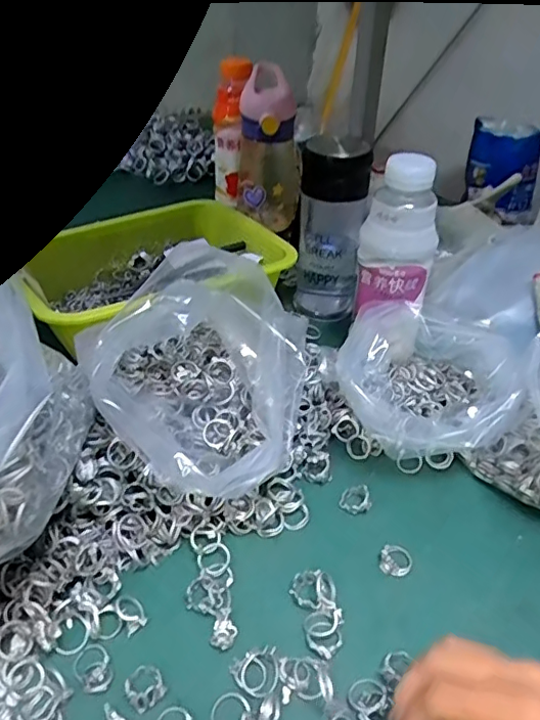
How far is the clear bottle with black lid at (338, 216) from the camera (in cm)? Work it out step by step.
Opposite edges: (337, 137), (326, 320)
Physical size ≈ 19.2 cm
Size in the image = √((337 − 326)² + (320 − 137)²) = 183 px
Focal length ≈ 570 px
Depth = focal length × physical size ÷ size in the image = 570 × 19.2 ÷ 183 = 59.8 cm
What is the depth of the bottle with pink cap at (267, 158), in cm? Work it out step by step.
Opposite edges: (272, 63), (267, 228)
Physical size ≈ 21.7 cm
Size in the image = √((272 − 267)² + (228 − 63)²) = 165 px
Depth = focal length × physical size ÷ size in the image = 570 × 21.7 ÷ 165 = 75.0 cm
